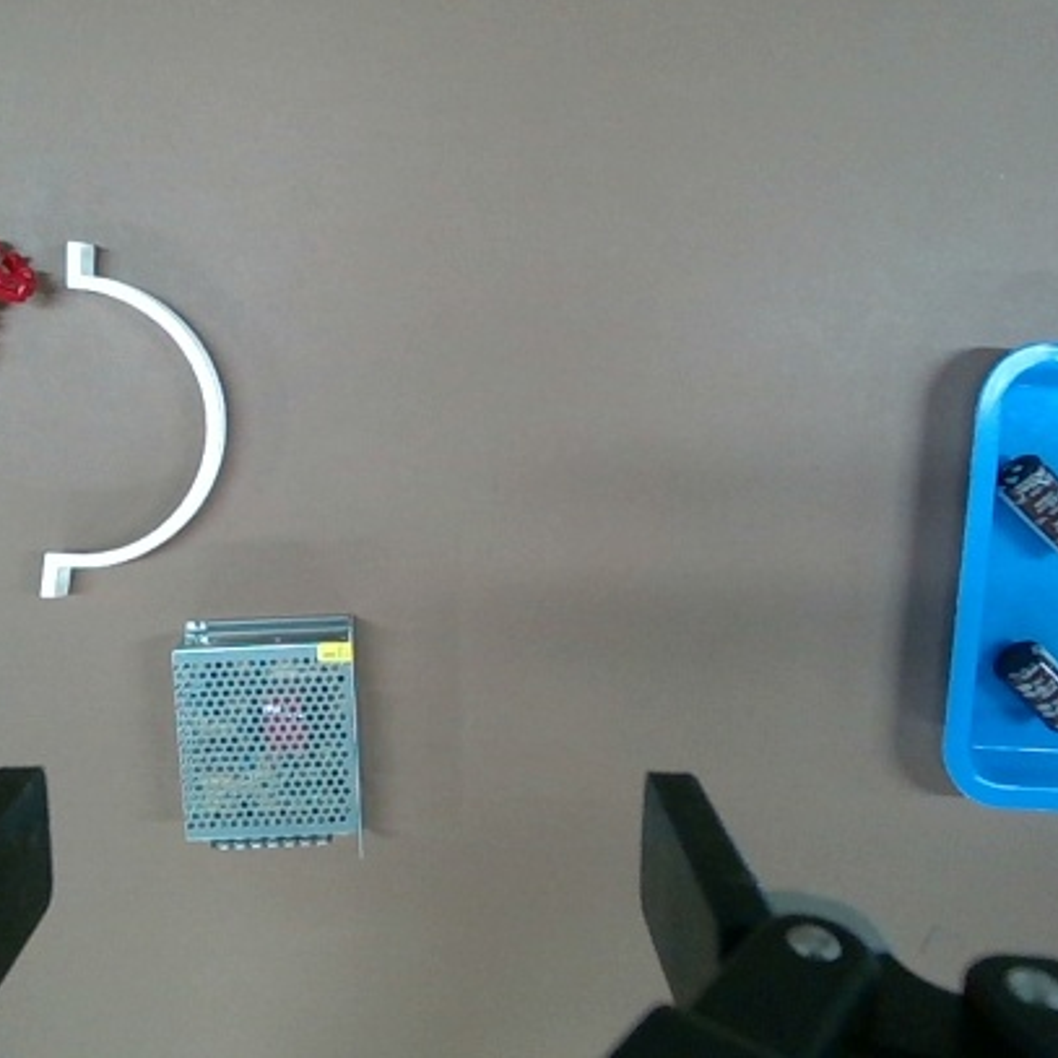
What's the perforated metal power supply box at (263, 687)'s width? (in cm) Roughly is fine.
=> About 10 cm
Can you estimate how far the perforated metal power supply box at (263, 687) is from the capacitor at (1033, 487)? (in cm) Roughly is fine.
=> About 44 cm
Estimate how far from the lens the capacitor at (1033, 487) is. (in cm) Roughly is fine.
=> About 55 cm
